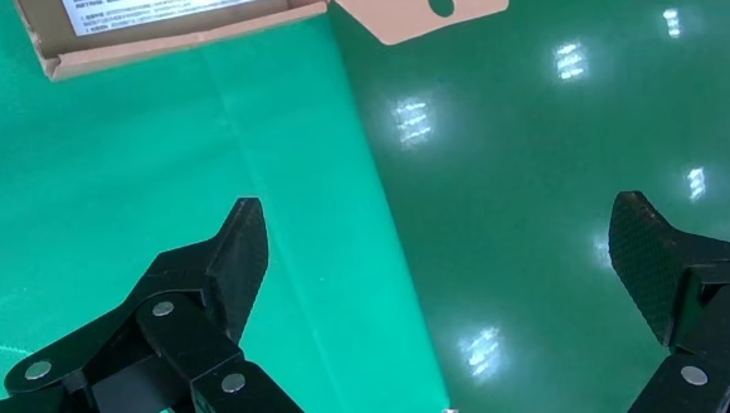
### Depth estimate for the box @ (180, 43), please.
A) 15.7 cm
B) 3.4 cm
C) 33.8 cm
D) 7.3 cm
C

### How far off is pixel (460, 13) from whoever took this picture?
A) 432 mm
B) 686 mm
A

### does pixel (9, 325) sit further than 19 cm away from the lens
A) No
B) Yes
B

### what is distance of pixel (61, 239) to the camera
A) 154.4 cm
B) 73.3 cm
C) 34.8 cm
C

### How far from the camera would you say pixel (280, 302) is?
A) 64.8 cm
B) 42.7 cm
B

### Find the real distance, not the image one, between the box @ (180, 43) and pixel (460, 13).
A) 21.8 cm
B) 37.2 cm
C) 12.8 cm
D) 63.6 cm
A

